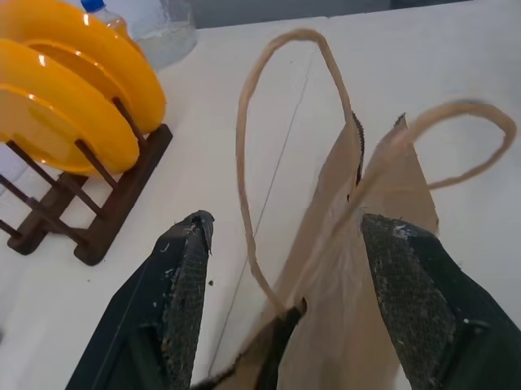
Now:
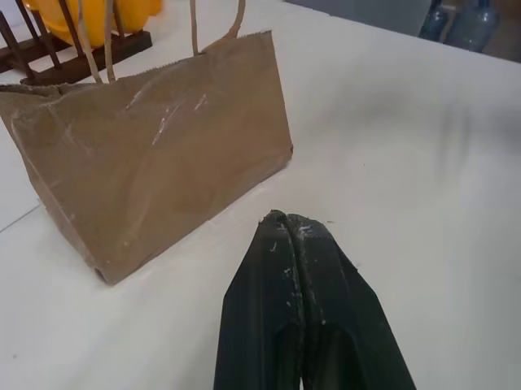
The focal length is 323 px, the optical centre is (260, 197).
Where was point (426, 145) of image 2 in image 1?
out of view
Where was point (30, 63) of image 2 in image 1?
[63, 217]
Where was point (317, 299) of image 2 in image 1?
on the gripper
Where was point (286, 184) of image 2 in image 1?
hidden
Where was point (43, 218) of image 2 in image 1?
out of view
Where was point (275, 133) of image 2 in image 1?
[421, 216]
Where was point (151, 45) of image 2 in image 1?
[171, 136]
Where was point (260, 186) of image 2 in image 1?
hidden
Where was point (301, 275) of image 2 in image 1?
on the gripper
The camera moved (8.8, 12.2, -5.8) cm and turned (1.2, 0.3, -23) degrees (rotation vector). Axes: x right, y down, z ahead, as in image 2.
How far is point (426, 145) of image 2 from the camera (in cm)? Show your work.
Same point in image 1: out of view, so can't triangulate
Depth by eye ≈ 35.4 cm
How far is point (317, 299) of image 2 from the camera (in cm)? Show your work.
Same point in image 1: it moves with the camera, so can't triangulate
Depth by eye ≈ 6.1 cm
